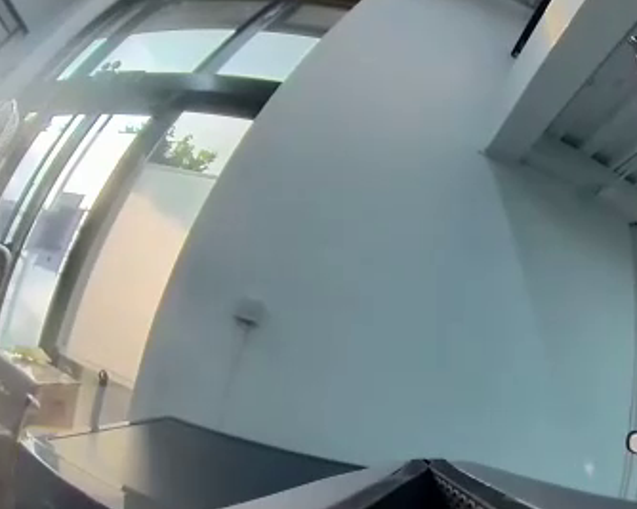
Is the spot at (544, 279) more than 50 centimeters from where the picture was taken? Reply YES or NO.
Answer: YES.
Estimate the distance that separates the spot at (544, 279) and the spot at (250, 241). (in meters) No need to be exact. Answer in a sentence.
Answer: Going straight from the spot at (544, 279) to the spot at (250, 241) covers 1.34 meters.
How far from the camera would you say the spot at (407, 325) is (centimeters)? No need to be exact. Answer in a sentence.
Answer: The distance between the lens and the spot at (407, 325) is 105 centimeters.
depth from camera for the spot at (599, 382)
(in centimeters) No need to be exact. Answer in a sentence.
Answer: From where the picture was taken, the spot at (599, 382) is about 83 centimeters away.
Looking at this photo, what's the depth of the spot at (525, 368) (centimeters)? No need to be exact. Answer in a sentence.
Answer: The spot at (525, 368) lies at roughly 92 centimeters from the camera.
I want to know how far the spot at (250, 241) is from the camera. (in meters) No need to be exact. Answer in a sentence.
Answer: The z-distance from the camera to the spot at (250, 241) is 1.25 meters.
